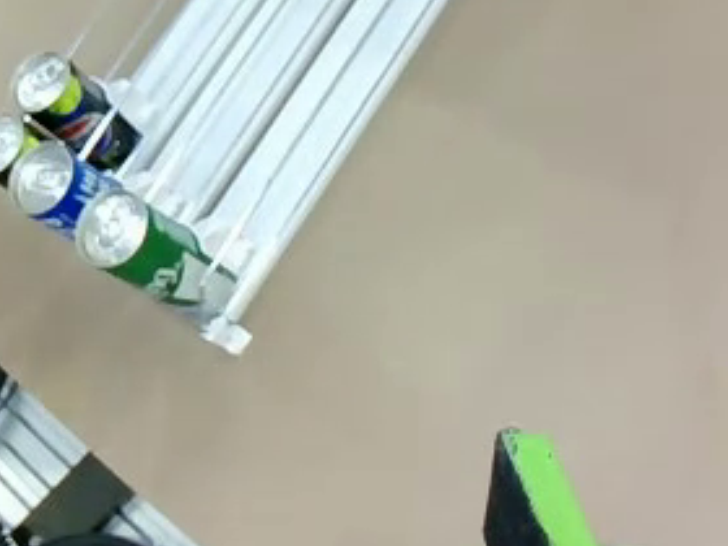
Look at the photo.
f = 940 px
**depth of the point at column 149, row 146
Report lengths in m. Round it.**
0.74 metres

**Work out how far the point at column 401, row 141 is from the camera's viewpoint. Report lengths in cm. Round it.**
68 centimetres

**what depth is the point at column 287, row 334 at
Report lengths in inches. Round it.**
26 inches

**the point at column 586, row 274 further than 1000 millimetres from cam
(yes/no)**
no

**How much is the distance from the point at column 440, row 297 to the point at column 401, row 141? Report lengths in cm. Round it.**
12 centimetres

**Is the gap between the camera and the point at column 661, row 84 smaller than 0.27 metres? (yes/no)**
no

